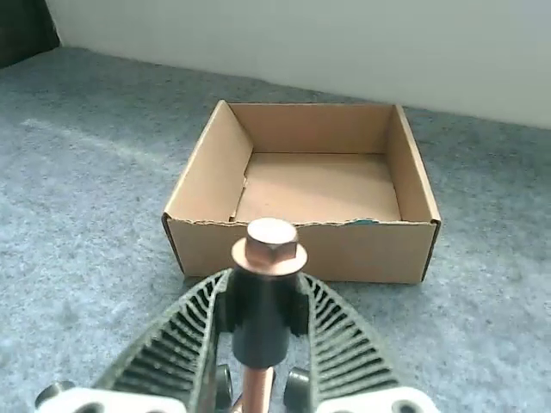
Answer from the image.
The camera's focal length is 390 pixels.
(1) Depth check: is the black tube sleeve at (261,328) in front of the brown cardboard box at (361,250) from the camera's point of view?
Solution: yes
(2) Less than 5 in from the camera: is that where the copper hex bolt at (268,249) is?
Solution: yes
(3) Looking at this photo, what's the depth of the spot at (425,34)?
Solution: approx. 15.1 in
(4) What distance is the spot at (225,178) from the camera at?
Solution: approx. 11.6 in
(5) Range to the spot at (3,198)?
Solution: approx. 13.1 in
